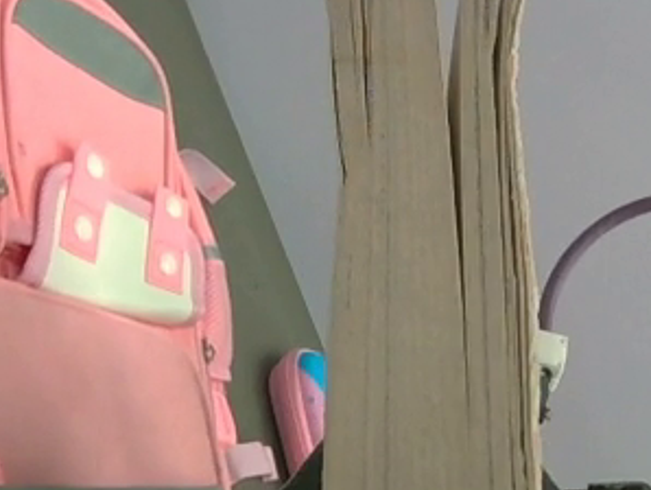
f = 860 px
The surface at (488, 333) — depth? Answer in a sentence.
The surface at (488, 333) lies at roughly 84 millimetres from the camera.
What's the range from the camera to the surface at (173, 241)? Tell me briefly.
The surface at (173, 241) sits 485 millimetres from the camera.
what's the real distance the surface at (195, 261) to the surface at (575, 386)
Answer in a sentence.
The distance from the surface at (195, 261) to the surface at (575, 386) is 430 millimetres.
Looking at this photo, is the surface at (575, 386) farther from the camera than the surface at (79, 320)?
Yes
Which is closest to the camera between the surface at (195, 261) and the surface at (44, 324)? Answer in a sentence.
Between the surface at (195, 261) and the surface at (44, 324), the one closer to the camera is the surface at (44, 324).
For this image, determine the depth of the surface at (9, 49). Answer in a sentence.
Relative to the camera, the surface at (9, 49) sits at a depth of 425 millimetres.
